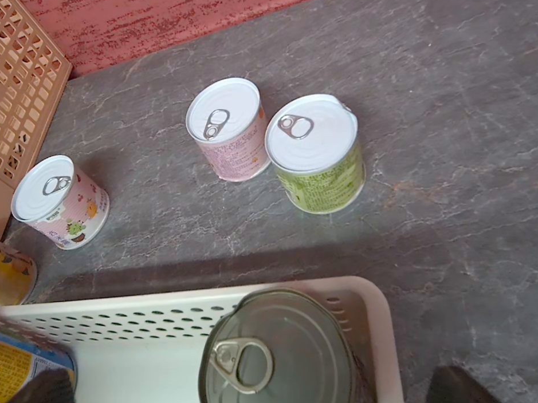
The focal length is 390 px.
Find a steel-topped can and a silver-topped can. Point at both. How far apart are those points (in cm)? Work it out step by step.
Steel-topped can: at (282, 387), depth ≈ 17.3 cm
Silver-topped can: at (313, 146), depth ≈ 30.5 cm
Gap in the image plane ≈ 11.6 cm
Depth gap = 30.5 - 17.3 = 13.2 cm
Total distance = sqrt(gap in the image plane^2 + depth gap^2) = sqrt(11.6^2 + 13.2^2) = 17.6 cm
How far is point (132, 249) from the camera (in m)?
0.393
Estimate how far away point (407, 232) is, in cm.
30.3
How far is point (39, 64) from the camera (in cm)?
58.5
